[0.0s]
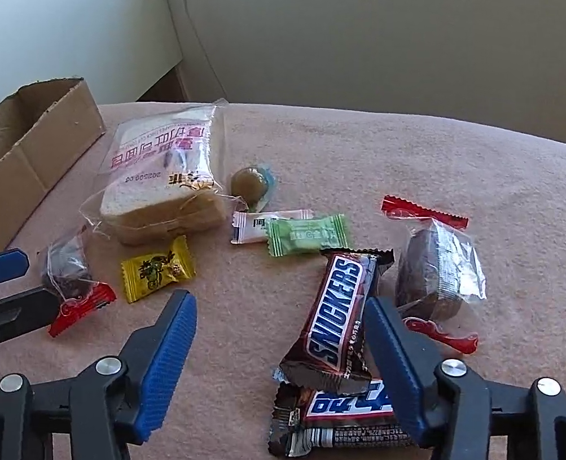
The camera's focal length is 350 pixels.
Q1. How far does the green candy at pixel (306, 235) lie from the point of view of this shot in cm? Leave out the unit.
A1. 19.5

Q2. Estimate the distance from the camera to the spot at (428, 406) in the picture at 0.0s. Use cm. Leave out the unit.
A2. 6.7

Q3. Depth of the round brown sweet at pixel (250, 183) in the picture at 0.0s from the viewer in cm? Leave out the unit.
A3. 21.4

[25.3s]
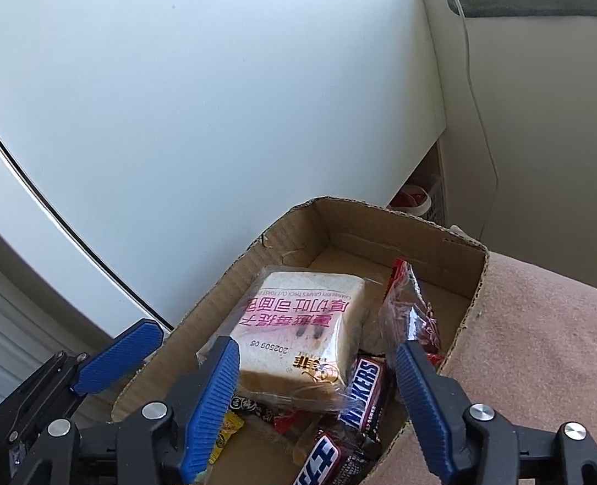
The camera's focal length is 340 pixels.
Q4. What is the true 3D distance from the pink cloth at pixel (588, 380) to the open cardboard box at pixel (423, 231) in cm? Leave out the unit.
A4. 16.4

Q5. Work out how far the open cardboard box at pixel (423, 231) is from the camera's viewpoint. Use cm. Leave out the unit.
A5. 22.6

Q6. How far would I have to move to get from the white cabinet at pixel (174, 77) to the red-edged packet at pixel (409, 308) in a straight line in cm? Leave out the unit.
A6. 24.7

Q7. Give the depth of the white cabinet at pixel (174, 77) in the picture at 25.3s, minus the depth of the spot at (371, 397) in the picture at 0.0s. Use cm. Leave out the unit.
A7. 11.6

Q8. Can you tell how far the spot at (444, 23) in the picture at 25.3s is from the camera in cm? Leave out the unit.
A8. 45.9

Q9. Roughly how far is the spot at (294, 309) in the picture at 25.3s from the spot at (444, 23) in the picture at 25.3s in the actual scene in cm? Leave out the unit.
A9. 55.3

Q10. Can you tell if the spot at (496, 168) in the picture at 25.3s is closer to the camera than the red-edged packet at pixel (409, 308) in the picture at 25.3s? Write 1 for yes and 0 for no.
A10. 0

